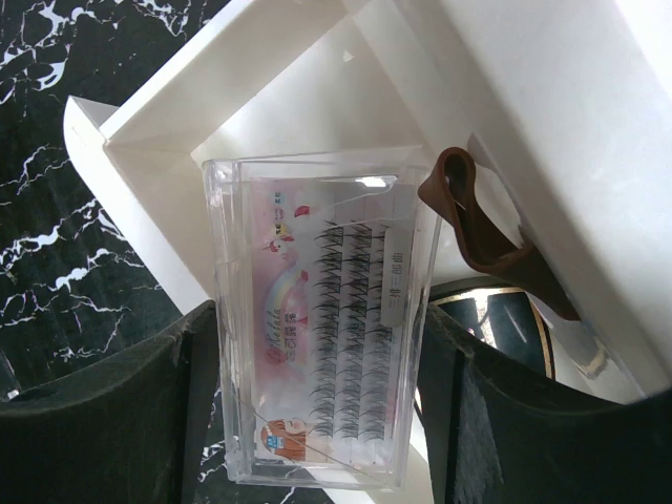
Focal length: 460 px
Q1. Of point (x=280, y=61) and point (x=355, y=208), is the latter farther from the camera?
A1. nope

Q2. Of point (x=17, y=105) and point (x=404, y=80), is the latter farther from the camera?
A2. nope

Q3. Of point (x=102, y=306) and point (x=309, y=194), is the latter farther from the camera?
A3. nope

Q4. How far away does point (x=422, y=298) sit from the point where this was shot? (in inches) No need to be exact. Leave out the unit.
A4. 6

